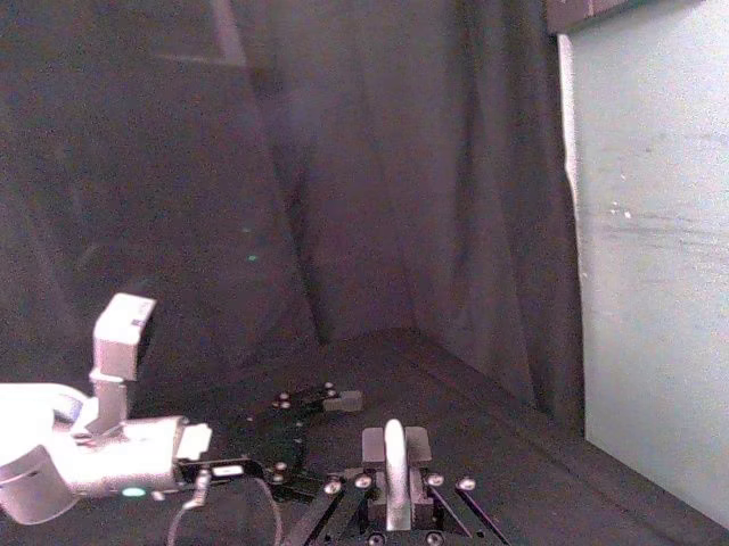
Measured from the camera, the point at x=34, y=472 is 33.2 centimeters away.
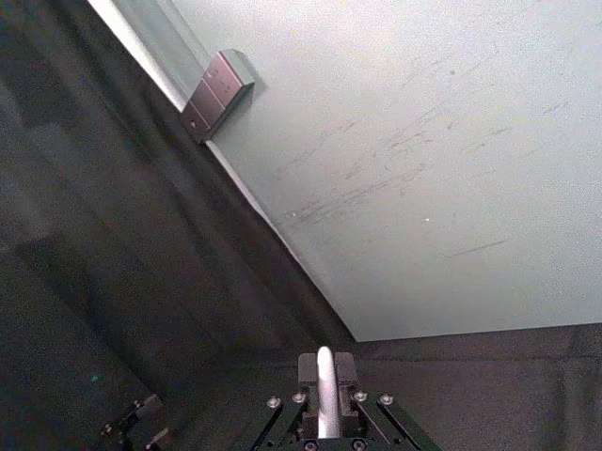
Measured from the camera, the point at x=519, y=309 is 71.4 centimeters away.
